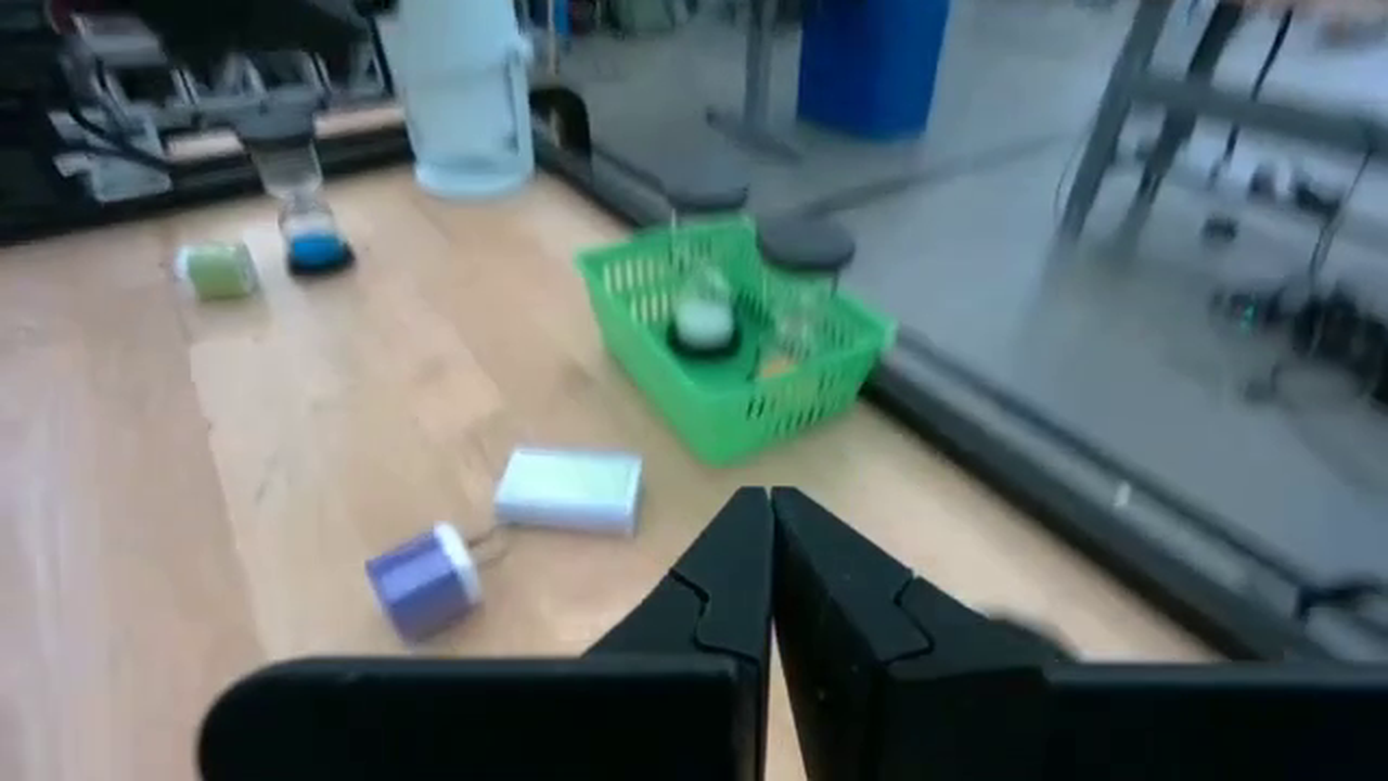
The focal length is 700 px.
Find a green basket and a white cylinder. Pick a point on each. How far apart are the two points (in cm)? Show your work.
Green basket: pixel (734, 411), depth ≈ 31.7 cm
White cylinder: pixel (456, 44), depth ≈ 52.2 cm
Difference across the image ≈ 33.4 cm
Depth difference = 52.2 - 31.7 = 20.5 cm
Distance = √(difference across the image² + depth difference²) = √(33.4² + 20.5²) = 39.2 cm
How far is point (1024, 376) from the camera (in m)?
1.720
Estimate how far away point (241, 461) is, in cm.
34.7
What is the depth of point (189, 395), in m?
0.386
